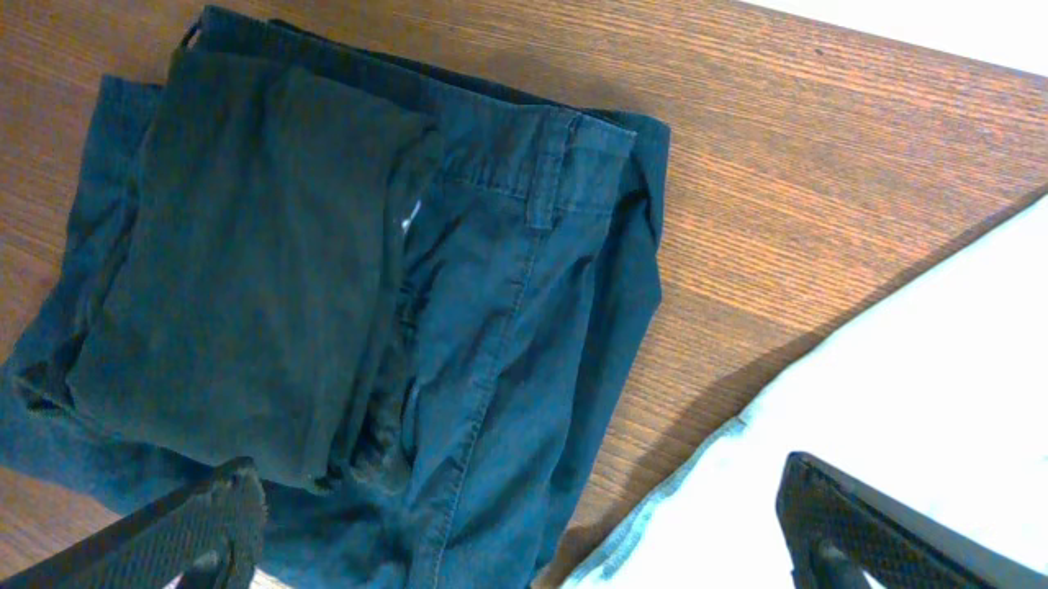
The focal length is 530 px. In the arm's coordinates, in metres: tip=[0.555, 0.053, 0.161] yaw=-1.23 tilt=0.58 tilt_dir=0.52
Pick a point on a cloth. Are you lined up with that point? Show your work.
Cloth: pixel (911, 401)
Where the gripper would land: (559, 412)
Error right in the image ≈ 0.157 m
Error up in the image ≈ 0.004 m
Image right, in the arm's axes = (cos(yaw), sin(yaw)) = (cos(-1.23), sin(-1.23)) = (0.334, -0.942)
Image up, in the arm's axes = (-sin(yaw), cos(yaw)) = (0.942, 0.334)
Move = error right · image right + error up · image up = 0.157 · (0.334, -0.942) + 0.004 · (0.942, 0.334) = (0.056, -0.147) m
Target = tip + move = (0.555, 0.053) + (0.056, -0.147) = (0.611, -0.094) m
Distance to move = √(0.056² + (-0.147)²) = 0.157 m
Lined up (within 0.02 m)? 0.157 ≥ 0.02, so no
